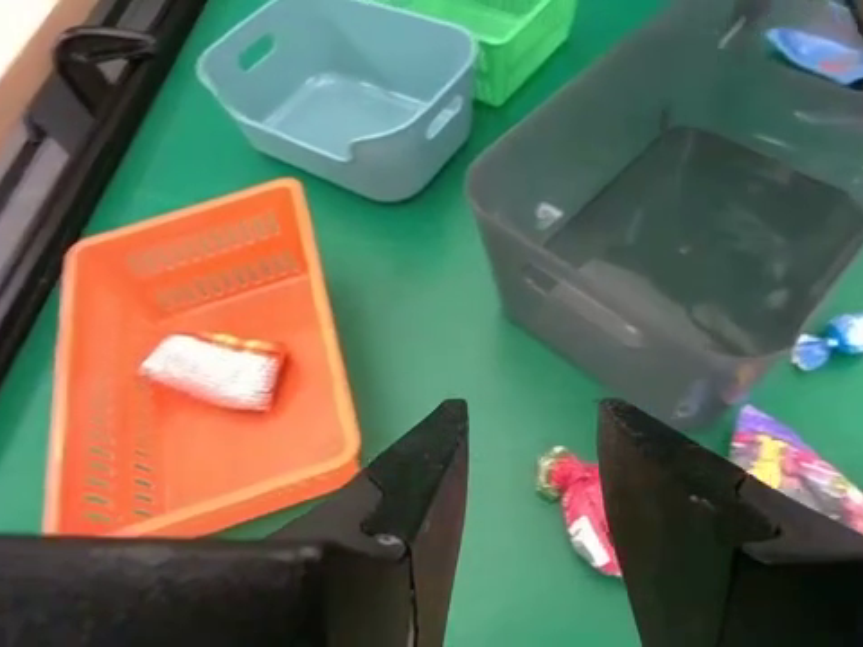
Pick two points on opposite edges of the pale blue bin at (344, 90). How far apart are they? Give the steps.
Real span ~ 16.5 cm
Edge pixels: (206, 49), (469, 128)
Apparent span = sqrt((469 - 206)**2 + (128 - 49)**2) = 275 px
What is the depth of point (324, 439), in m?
0.268
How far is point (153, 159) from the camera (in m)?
0.391
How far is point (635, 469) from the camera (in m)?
0.084
